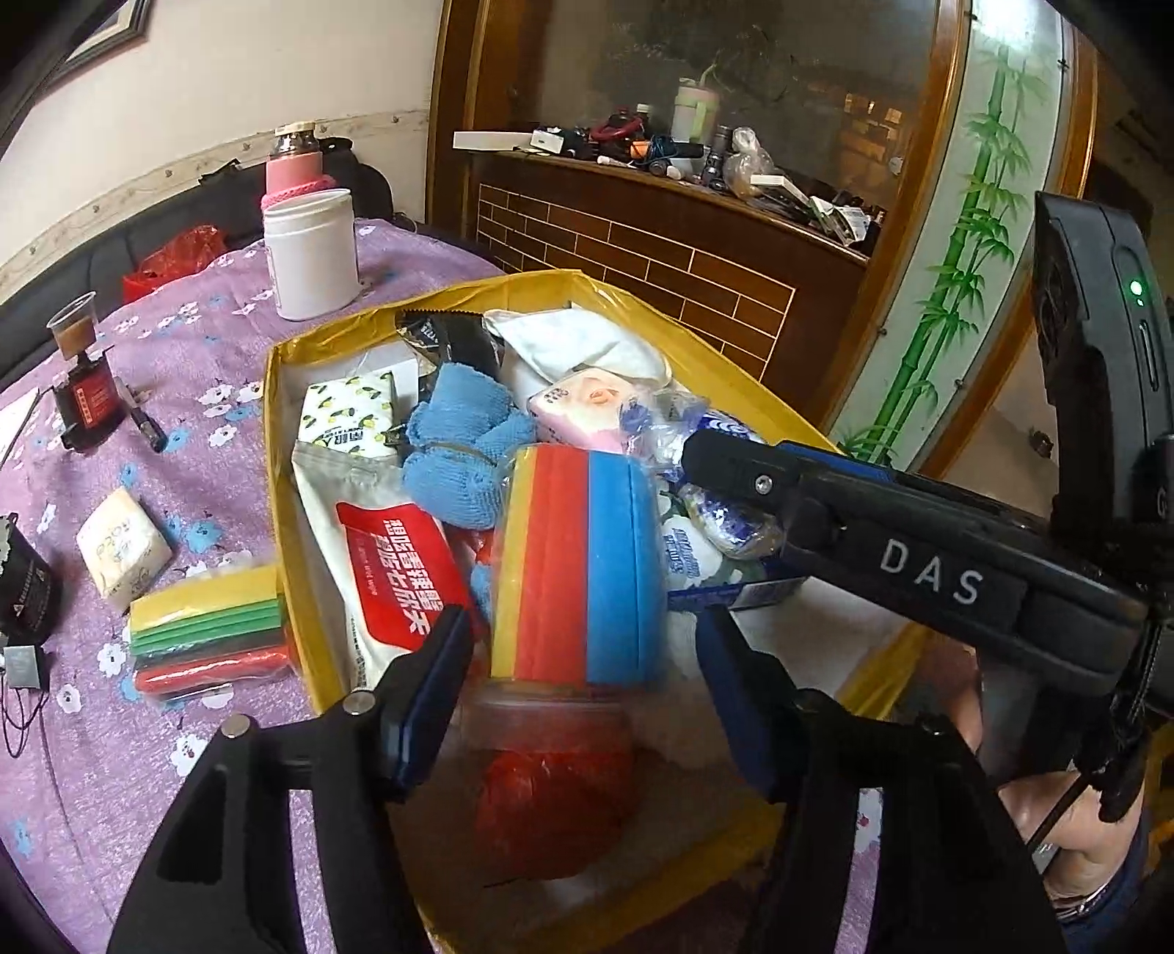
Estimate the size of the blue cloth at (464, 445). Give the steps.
Physical span ~ 5.6 cm
Opposite edges: (432, 514), (495, 381)
Apparent span = sqrt((495 - 432)**2 + (514 - 381)**2) = 147 px
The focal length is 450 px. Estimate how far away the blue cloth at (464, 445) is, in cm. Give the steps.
Distance = focal length * physical span / apparent span = 450 * 5.6 / 147 = 17.1 cm
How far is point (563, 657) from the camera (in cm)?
11.0
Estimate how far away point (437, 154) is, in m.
1.185
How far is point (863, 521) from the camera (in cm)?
7.4
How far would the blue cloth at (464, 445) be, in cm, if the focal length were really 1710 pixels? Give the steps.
Distance = focal length * physical span / apparent span = 1710 * 5.6 / 147 = 65.1 cm
